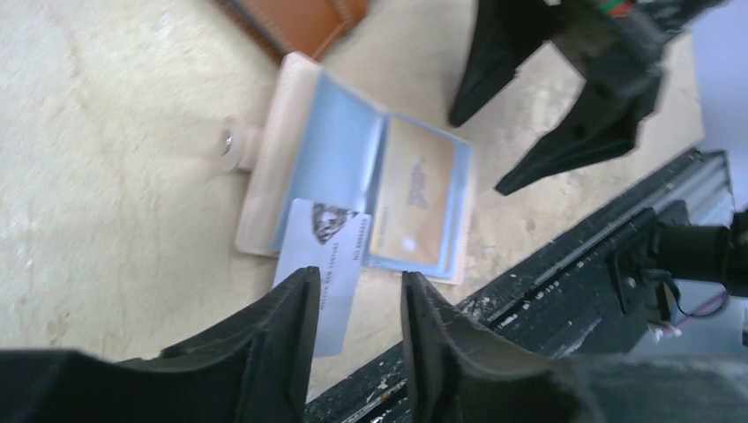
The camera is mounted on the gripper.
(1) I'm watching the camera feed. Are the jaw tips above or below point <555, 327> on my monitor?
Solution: Above
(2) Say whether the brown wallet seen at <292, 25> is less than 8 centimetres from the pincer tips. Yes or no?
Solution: No
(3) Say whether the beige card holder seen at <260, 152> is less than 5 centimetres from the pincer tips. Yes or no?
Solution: No
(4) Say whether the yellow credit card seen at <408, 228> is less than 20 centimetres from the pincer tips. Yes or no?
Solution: Yes
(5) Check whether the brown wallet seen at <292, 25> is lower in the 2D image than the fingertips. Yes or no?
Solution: No
